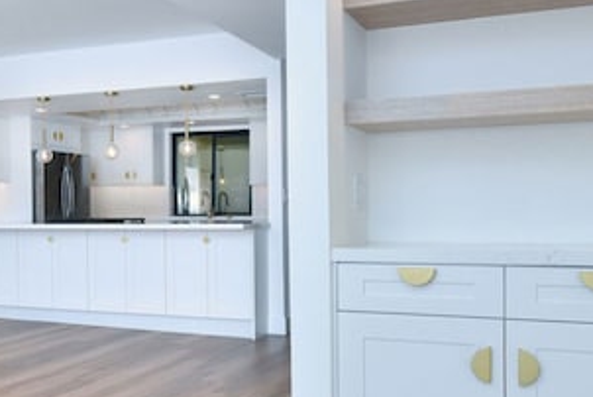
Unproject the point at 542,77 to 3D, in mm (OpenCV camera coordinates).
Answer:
(807, -393, 2382)

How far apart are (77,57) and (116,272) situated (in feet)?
6.72

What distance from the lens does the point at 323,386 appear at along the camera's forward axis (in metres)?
2.06

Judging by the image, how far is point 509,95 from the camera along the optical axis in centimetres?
207

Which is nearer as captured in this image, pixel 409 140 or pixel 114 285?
pixel 409 140

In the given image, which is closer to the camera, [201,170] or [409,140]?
[409,140]

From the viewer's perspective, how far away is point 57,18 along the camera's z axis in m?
5.35

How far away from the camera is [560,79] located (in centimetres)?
237

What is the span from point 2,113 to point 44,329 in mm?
2871

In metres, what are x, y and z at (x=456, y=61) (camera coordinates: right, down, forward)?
(0.54, -0.46, 2.46)

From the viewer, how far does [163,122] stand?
28.3 ft

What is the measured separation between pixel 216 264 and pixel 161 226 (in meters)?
0.59

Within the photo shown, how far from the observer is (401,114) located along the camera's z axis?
2.17 m

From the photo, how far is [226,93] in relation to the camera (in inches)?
262

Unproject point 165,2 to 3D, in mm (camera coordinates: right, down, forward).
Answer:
(-954, -1401, 4999)

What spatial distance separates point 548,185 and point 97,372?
2.97m

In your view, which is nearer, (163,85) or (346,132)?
(346,132)

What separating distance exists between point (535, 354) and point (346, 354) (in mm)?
525

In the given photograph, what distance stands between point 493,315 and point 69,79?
534cm

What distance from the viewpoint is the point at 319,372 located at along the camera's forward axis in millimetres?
2070

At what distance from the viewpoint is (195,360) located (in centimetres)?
454

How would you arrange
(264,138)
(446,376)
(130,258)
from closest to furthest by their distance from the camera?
(446,376) → (130,258) → (264,138)

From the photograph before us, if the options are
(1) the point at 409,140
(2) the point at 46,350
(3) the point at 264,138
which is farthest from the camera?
(3) the point at 264,138
